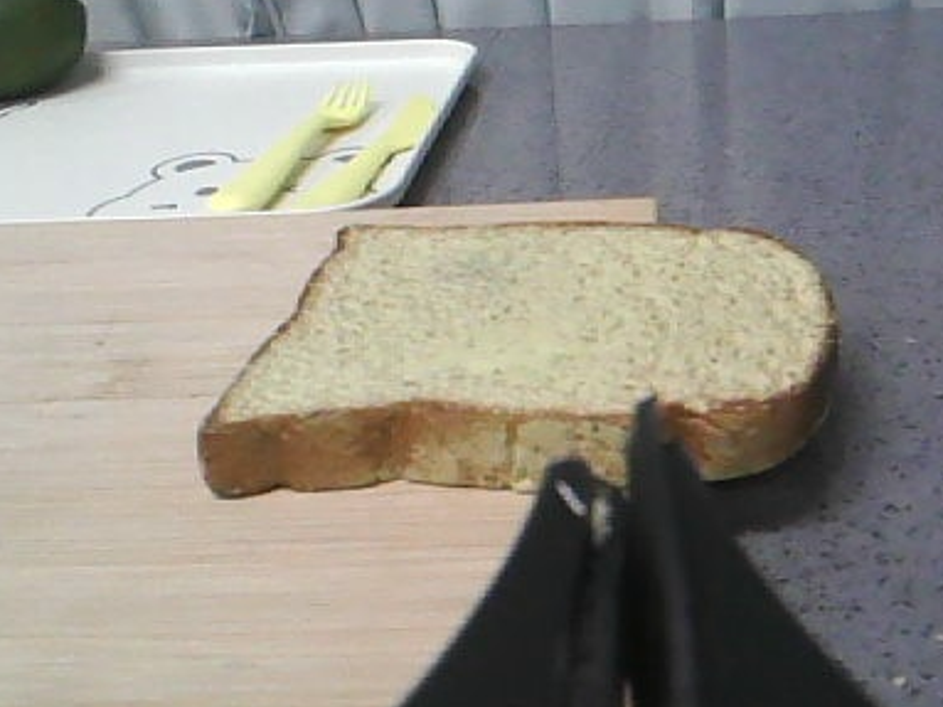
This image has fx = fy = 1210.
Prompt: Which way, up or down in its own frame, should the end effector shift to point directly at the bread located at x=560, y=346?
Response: Down

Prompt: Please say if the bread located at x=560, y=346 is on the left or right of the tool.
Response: Left

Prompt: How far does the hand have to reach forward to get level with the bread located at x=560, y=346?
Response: ~16.3 cm

